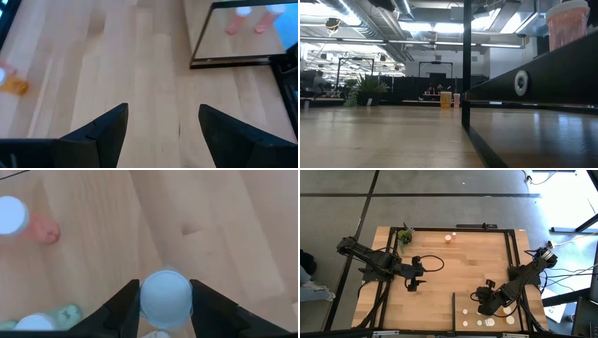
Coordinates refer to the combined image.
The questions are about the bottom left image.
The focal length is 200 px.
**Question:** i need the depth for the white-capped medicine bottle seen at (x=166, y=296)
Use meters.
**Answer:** approximately 0.095 m

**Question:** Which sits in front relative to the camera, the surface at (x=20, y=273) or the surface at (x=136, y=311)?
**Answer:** the surface at (x=136, y=311)

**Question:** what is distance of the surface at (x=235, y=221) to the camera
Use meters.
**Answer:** approximately 0.241 m

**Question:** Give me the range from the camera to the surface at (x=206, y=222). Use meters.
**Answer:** approximately 0.241 m

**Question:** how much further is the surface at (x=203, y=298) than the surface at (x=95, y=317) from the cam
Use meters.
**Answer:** approximately 0.021 m

